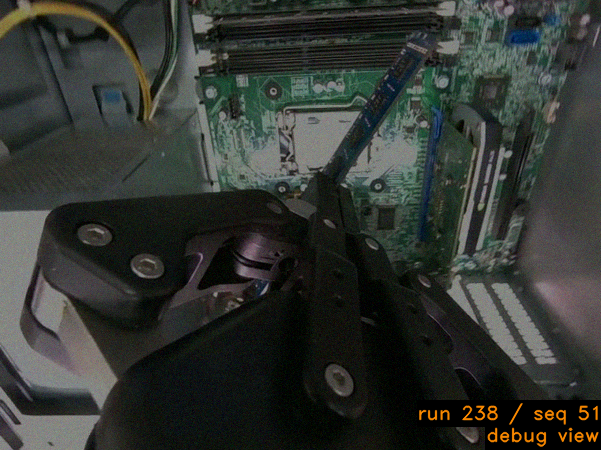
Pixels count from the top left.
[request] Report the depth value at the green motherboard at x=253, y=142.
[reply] 27.7 centimetres
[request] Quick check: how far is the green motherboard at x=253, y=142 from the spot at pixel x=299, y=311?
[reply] 21.1 centimetres
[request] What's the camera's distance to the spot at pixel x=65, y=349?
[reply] 8.1 centimetres
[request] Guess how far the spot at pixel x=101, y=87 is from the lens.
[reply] 27.1 centimetres
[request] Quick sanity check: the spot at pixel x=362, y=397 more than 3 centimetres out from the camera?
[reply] yes
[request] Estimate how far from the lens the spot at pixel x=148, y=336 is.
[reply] 7.3 centimetres
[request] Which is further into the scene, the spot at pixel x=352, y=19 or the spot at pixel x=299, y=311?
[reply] the spot at pixel x=352, y=19
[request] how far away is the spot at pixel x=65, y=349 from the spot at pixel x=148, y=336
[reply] 2.3 centimetres
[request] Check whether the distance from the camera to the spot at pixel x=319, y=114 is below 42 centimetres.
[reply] yes
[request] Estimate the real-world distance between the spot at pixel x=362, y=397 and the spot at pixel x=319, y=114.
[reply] 22.2 centimetres
